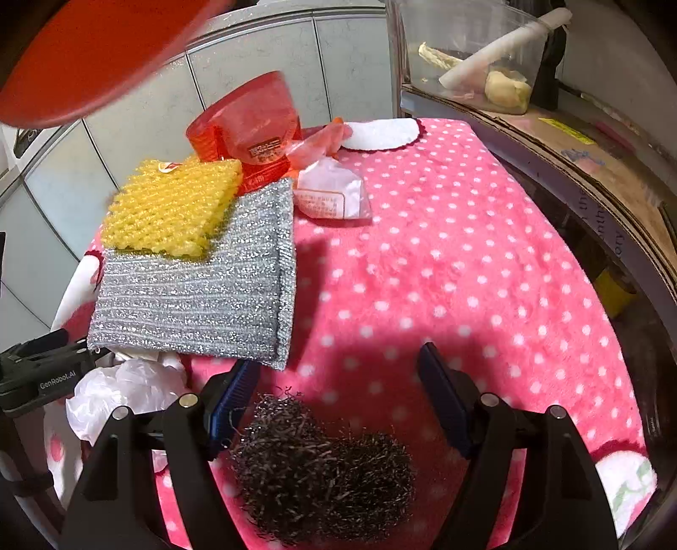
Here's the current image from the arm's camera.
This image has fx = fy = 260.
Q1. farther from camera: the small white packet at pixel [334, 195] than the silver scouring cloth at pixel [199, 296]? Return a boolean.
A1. True

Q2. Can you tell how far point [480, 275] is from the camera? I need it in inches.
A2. 5.6 inches or so.

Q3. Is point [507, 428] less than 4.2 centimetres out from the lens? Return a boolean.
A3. False

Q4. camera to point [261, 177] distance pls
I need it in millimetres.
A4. Its depth is about 157 millimetres.

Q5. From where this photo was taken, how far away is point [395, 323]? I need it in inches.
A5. I'd estimate 5.2 inches.

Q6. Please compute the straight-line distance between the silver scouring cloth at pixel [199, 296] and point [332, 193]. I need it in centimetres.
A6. Roughly 10.5 centimetres in a straight line.

